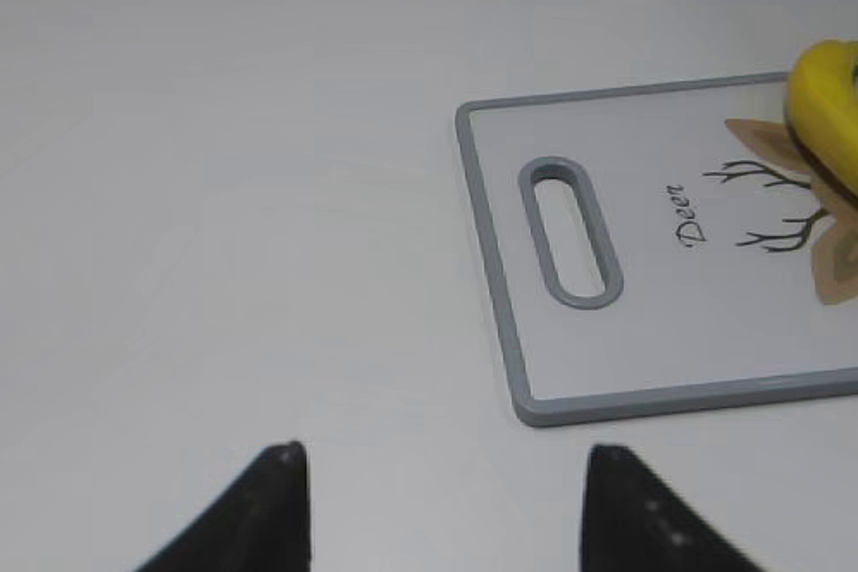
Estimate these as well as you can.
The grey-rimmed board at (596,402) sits 10.7 in from the gripper's fingertips.
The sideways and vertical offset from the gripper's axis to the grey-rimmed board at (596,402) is 2.8 in right and 4.4 in down.
